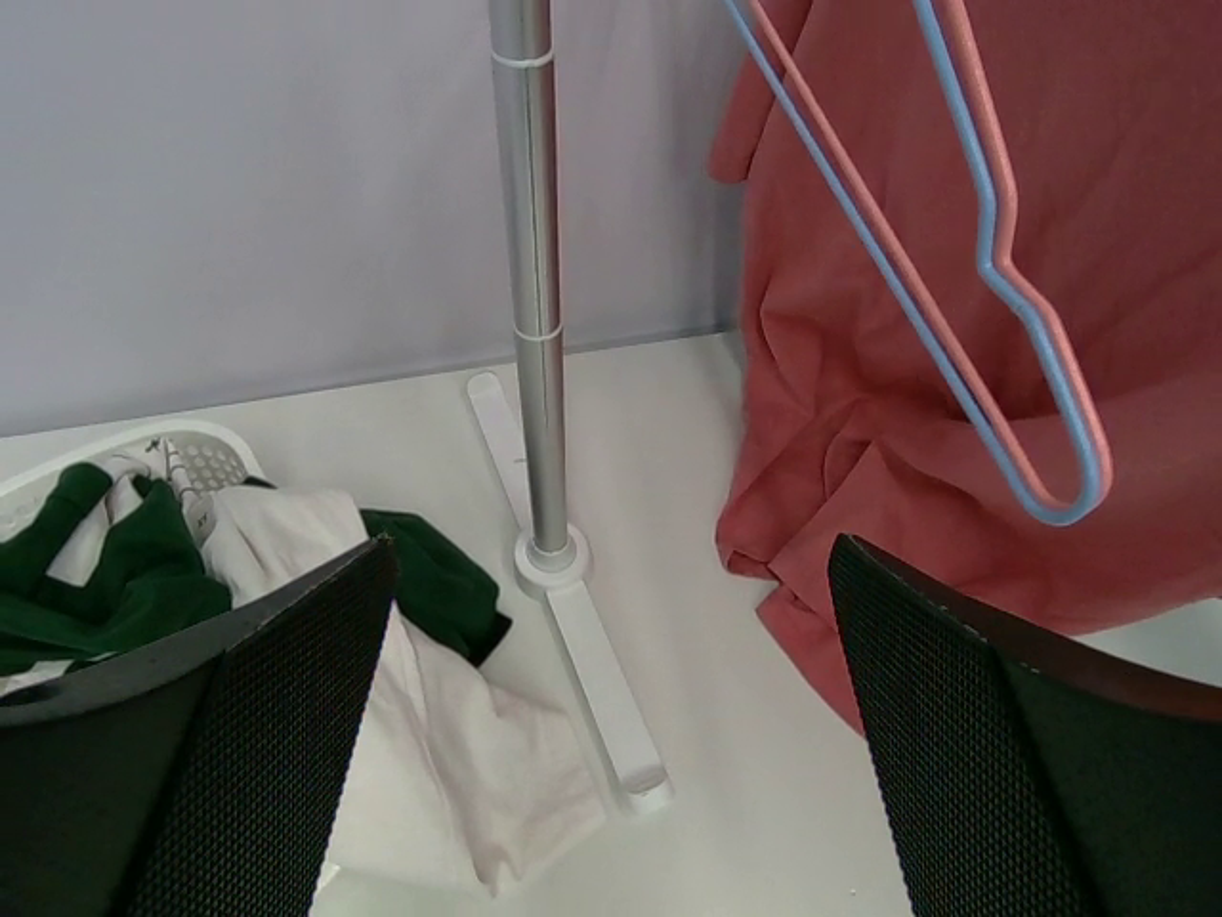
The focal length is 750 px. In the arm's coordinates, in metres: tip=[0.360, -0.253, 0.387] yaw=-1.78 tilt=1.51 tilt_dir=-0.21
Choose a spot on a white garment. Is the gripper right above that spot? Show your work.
White garment: at (478, 746)
Where the gripper would land: (621, 852)
Gap right in the picture ~ -0.087 m
Gap up in the picture ~ 0.053 m
Picture right, in the arm's axes = (cos(yaw), sin(yaw)) = (cos(-1.78), sin(-1.78)) = (-0.208, -0.978)
Picture up, in the arm's axes = (-sin(yaw), cos(yaw)) = (0.978, -0.208)
Move = gap right * picture right + gap up * picture up = -0.087 * (-0.208, -0.978) + 0.053 * (0.978, -0.208) = (0.070, 0.074) m
Target = tip + move = (0.360, -0.253) + (0.070, 0.074) = (0.430, -0.179) m
Length of the move = sqrt(0.070**2 + 0.074**2) = 0.102 m
Lined up (within 0.02 m)? 0.102 >= 0.02, so no
